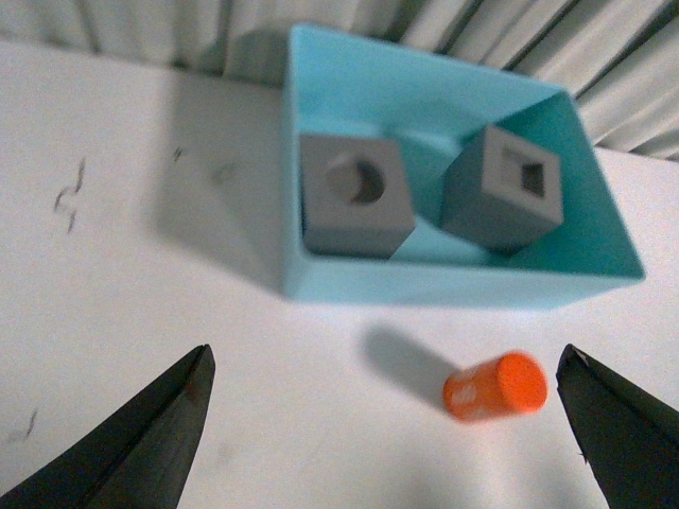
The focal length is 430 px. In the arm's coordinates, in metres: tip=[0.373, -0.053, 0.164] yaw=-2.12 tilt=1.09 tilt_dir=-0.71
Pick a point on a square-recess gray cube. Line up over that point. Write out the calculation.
Square-recess gray cube: at (476, 212)
Going straight down, the gripper lands at: (240, 459)
Error right in the picture: about 0.188 m
Error up in the picture: about 0.221 m
Picture right, in the arm's axes = (cos(yaw), sin(yaw)) = (cos(-2.12), sin(-2.12)) = (-0.522, -0.853)
Picture up, in the arm's axes = (-sin(yaw), cos(yaw)) = (0.853, -0.522)
Move = error right * picture right + error up * picture up = 0.188 * (-0.522, -0.853) + 0.221 * (0.853, -0.522) = (0.090, -0.276) m
Target = tip + move = (0.373, -0.053) + (0.090, -0.276) = (0.463, -0.329) m
Length of the move = sqrt(0.090^2 + (-0.276)^2) = 0.290 m
Lined up to begin with (within 0.02 m)? 0.290 >= 0.02, so no
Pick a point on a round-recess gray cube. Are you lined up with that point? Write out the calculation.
Round-recess gray cube: at (331, 216)
Going straight down, the gripper lands at: (240, 459)
Error right in the picture: about 0.035 m
Error up in the picture: about 0.162 m
Picture right, in the arm's axes = (cos(yaw), sin(yaw)) = (cos(-2.12), sin(-2.12)) = (-0.522, -0.853)
Picture up, in the arm's axes = (-sin(yaw), cos(yaw)) = (0.853, -0.522)
Move = error right * picture right + error up * picture up = 0.035 * (-0.522, -0.853) + 0.162 * (0.853, -0.522) = (0.120, -0.114) m
Target = tip + move = (0.373, -0.053) + (0.120, -0.114) = (0.493, -0.167) m
Length of the move = sqrt(0.120^2 + (-0.114)^2) = 0.166 m
Lined up (within 0.02 m)? 0.166 >= 0.02, so no
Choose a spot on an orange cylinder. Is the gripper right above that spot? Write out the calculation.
Orange cylinder: at (494, 386)
Going straight down, the gripper lands at: (240, 459)
Error right in the picture: about 0.167 m
Error up in the picture: about 0.048 m
Picture right, in the arm's axes = (cos(yaw), sin(yaw)) = (cos(-2.12), sin(-2.12)) = (-0.522, -0.853)
Picture up, in the arm's axes = (-sin(yaw), cos(yaw)) = (0.853, -0.522)
Move = error right * picture right + error up * picture up = 0.167 * (-0.522, -0.853) + 0.048 * (0.853, -0.522) = (-0.046, -0.168) m
Target = tip + move = (0.373, -0.053) + (-0.046, -0.168) = (0.327, -0.221) m
Length of the move = sqrt((-0.046)^2 + (-0.168)^2) = 0.174 m
Lined up (within 0.02 m)? 0.174 >= 0.02, so no
